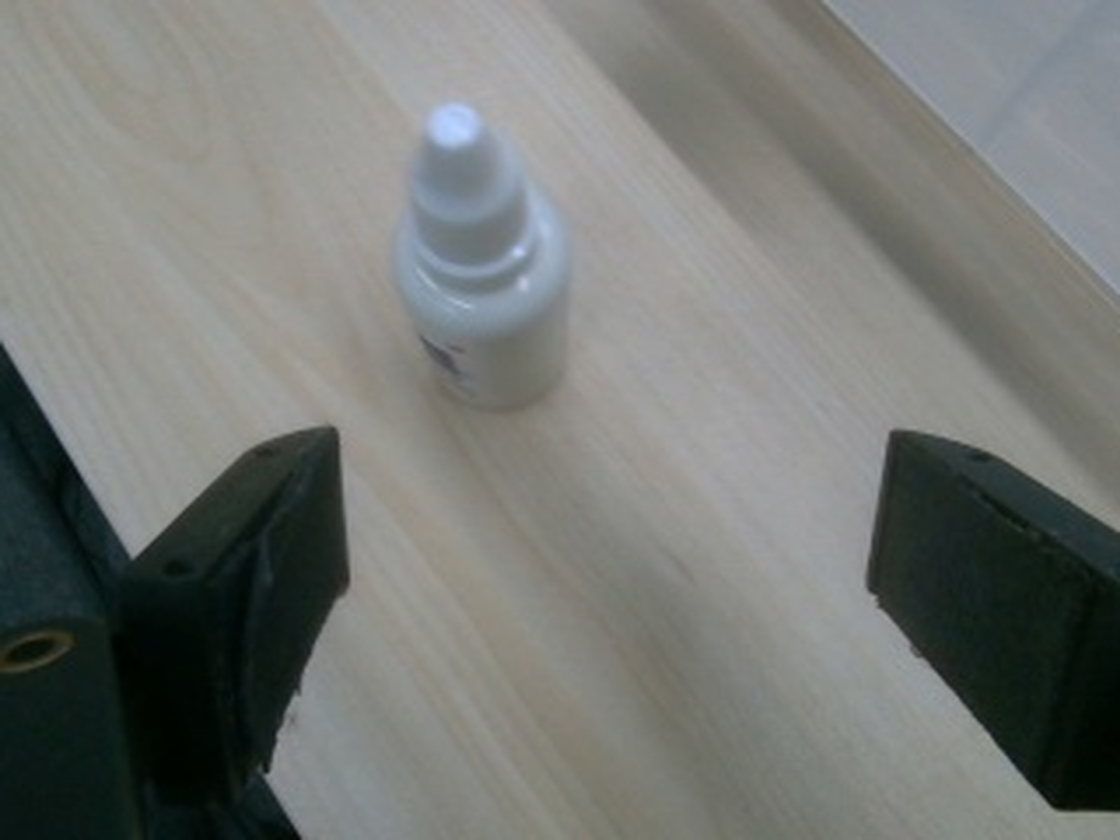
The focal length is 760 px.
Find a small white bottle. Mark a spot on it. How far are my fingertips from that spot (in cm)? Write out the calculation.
Where the fingertips would meet: pixel (597, 464), depth ≈ 11.2 cm
Small white bottle: pixel (484, 236), depth ≈ 11.4 cm
Forward = object depth - fingertip depth = 11.4 - 11.2 = 0.2 cm
Right of the fingertips ≈ -1.7 cm
Down from the fingertips ≈ -3.4 cm
Straight-line distance = √(forward² + right² + down²) = √(0.2² + (-1.7)² + (-3.4)²) = 3.8 cm
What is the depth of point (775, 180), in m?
0.181
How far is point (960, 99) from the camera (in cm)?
18.5
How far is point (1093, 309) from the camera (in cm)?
17.2
